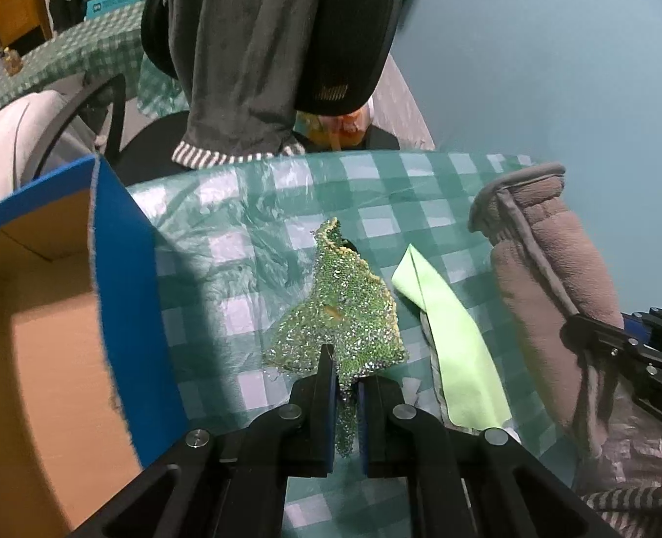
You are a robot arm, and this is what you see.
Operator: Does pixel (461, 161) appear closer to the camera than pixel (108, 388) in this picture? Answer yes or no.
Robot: No.
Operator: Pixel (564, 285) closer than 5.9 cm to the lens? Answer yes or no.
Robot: No.
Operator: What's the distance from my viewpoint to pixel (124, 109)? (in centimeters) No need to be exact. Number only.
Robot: 45
